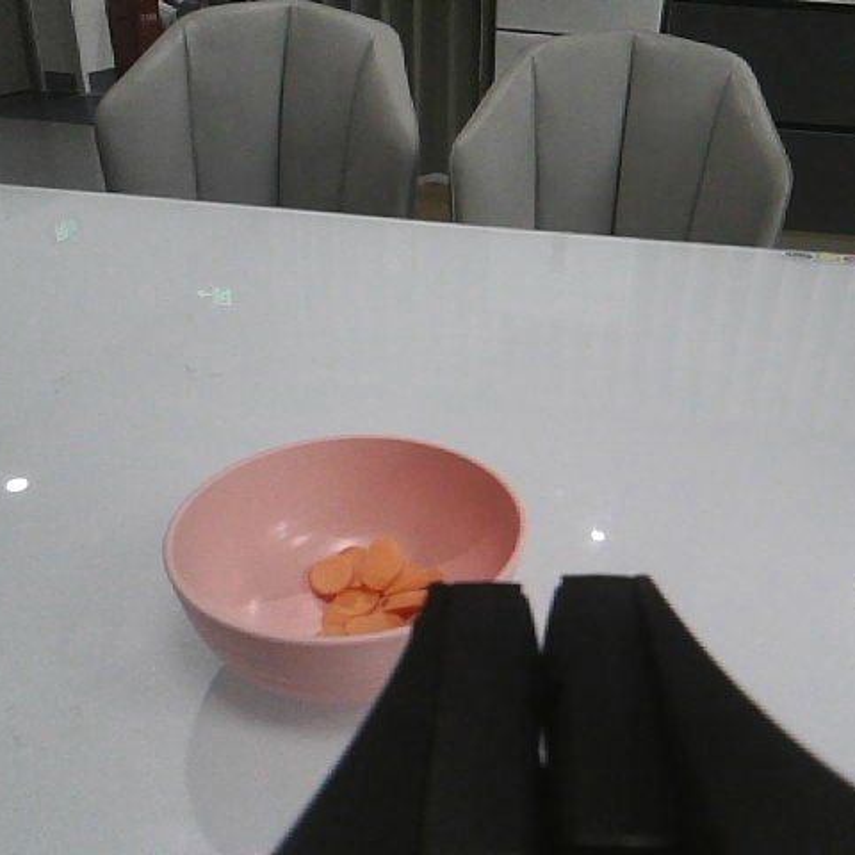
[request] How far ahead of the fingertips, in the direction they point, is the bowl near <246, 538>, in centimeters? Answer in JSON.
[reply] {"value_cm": 22.5}
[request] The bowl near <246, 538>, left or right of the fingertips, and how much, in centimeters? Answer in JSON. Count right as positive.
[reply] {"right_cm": -11.9}
